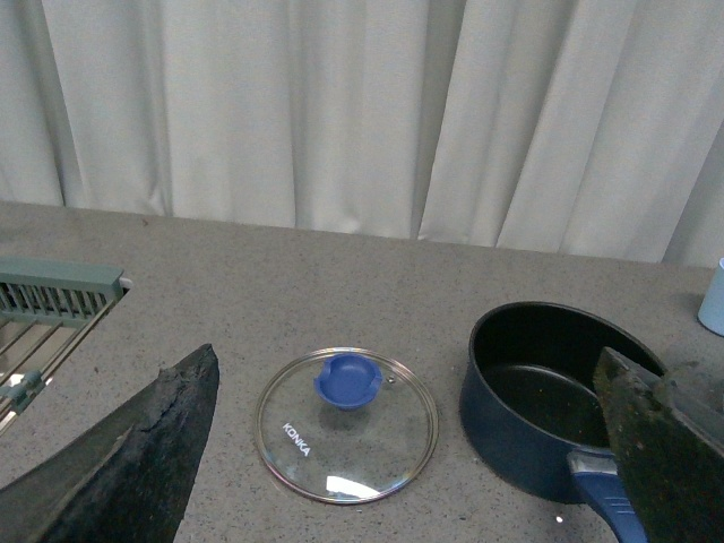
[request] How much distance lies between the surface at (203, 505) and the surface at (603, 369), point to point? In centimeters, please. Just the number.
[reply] 34.1
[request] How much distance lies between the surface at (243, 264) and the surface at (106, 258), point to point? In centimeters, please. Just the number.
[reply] 19.1
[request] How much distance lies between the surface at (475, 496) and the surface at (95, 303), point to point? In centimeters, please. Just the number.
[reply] 52.6
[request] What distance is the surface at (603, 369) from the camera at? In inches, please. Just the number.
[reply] 3.8
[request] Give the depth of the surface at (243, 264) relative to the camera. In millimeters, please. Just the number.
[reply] 635
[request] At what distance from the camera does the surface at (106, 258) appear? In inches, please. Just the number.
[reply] 24.7
